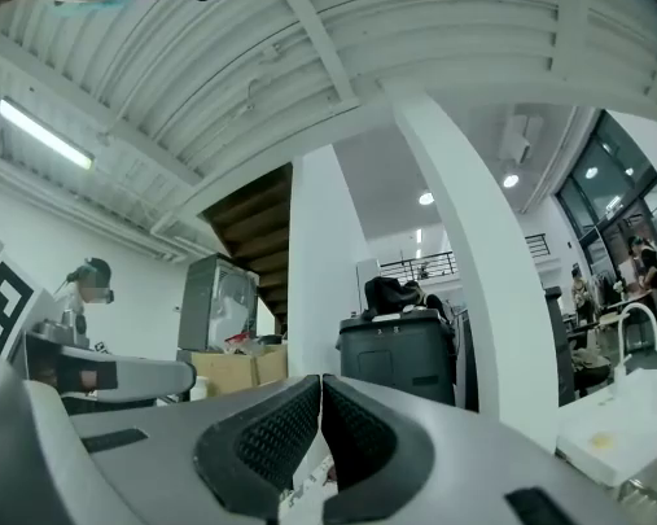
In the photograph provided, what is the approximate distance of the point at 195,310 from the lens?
4.639 feet

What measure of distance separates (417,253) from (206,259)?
6.282 meters

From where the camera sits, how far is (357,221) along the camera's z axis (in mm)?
3314

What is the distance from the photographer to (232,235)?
2.288 m

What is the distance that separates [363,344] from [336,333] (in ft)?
1.520

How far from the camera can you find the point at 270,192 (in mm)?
1893

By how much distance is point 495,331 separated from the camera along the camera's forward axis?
1.492 ft

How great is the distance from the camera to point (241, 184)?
5.574ft

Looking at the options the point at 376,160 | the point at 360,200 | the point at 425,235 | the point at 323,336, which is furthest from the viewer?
the point at 425,235

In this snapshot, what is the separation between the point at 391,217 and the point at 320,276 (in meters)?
5.404

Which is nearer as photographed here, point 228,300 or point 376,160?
point 228,300

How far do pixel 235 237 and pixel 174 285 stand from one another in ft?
5.150

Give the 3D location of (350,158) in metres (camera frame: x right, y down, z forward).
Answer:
(0.520, -2.421, 4.304)

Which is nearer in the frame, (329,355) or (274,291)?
(329,355)

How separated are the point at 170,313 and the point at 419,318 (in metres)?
3.429

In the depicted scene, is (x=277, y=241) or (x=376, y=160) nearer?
(x=277, y=241)

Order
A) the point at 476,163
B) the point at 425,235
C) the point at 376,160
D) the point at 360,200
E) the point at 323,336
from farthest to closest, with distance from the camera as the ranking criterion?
the point at 425,235, the point at 360,200, the point at 376,160, the point at 323,336, the point at 476,163

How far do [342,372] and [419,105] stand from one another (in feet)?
5.011

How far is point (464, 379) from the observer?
0.935m

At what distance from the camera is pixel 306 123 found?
1.271 metres

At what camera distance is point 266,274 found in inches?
101.83

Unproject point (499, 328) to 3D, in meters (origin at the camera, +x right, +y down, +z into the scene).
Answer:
(0.505, 0.185, 0.452)

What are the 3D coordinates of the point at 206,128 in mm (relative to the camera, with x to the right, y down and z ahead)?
(-1039, -1179, 1361)
